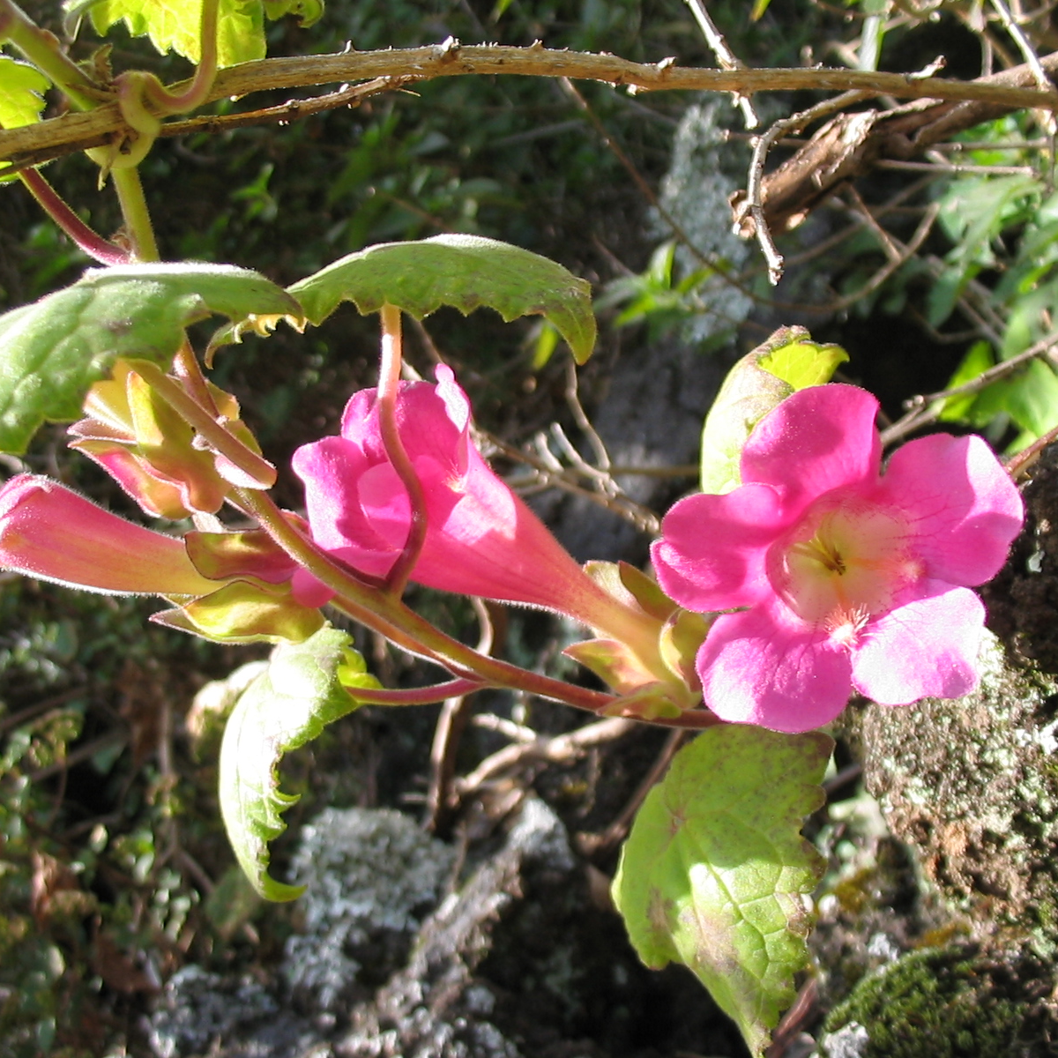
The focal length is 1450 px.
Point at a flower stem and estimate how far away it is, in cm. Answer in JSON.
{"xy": [409, 620], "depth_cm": 21.4}
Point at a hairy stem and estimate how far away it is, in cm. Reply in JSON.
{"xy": [398, 446], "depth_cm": 20.6}
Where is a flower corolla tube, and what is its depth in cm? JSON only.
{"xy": [839, 564], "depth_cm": 20.9}
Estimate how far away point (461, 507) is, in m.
0.232
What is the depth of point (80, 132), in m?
0.187
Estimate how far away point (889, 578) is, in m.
0.205
